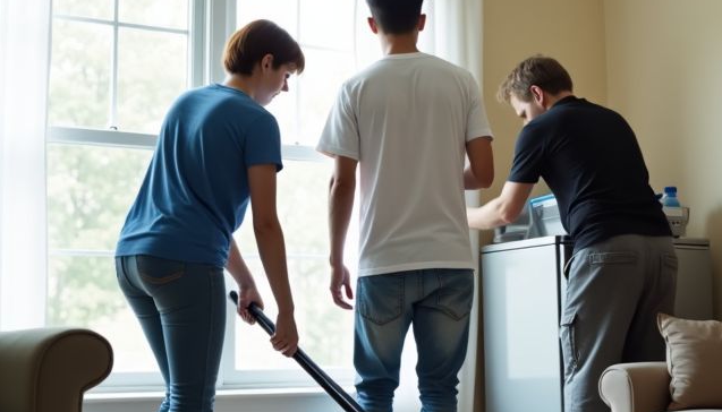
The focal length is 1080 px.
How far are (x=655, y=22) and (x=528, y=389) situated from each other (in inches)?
68.5

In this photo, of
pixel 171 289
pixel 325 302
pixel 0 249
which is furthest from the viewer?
pixel 325 302

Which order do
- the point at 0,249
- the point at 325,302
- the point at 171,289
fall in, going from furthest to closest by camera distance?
the point at 325,302, the point at 0,249, the point at 171,289

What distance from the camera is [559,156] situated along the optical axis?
3458 mm

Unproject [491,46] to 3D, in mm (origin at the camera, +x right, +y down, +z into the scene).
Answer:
(553, -674, 4517)

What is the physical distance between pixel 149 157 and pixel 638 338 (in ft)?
6.04

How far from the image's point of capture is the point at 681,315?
3919mm

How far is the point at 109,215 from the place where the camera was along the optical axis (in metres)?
3.88

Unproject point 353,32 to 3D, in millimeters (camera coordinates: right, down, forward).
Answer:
(-28, -691, 4298)

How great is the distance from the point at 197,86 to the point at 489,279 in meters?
1.31

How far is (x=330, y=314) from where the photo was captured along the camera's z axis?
413cm

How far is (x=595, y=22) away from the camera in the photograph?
4807 millimetres

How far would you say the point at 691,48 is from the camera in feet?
14.2

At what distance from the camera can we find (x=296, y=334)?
2.98 metres

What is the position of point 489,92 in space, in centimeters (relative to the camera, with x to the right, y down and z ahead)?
(54, -48, 446)

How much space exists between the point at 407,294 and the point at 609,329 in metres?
0.69

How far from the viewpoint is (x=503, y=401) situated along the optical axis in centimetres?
401

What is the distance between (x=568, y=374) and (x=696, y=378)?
504 mm

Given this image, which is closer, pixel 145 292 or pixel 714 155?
pixel 145 292

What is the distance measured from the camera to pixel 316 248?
416cm

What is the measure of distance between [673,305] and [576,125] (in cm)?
71

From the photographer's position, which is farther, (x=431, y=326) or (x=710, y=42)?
(x=710, y=42)

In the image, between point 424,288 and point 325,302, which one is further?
point 325,302
